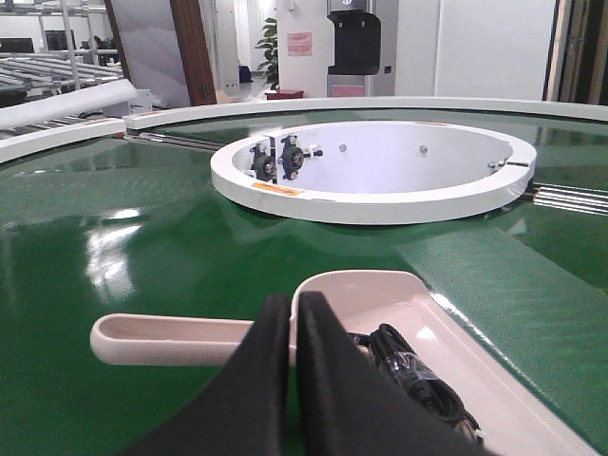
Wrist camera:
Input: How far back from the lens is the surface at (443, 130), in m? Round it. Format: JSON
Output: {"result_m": 1.10}
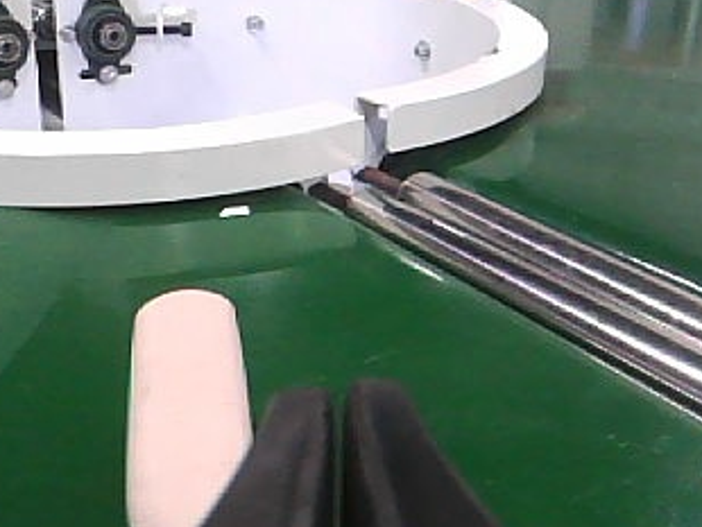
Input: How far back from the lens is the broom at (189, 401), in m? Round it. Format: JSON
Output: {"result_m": 0.37}
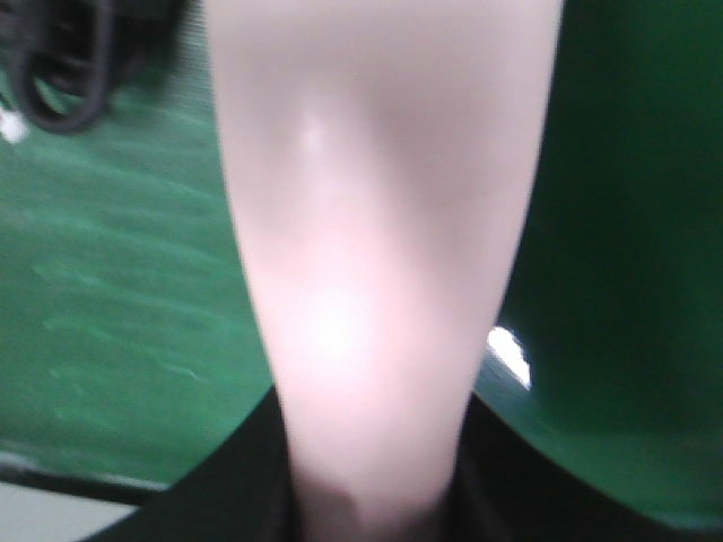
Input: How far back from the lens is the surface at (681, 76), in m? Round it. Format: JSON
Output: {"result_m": 0.14}
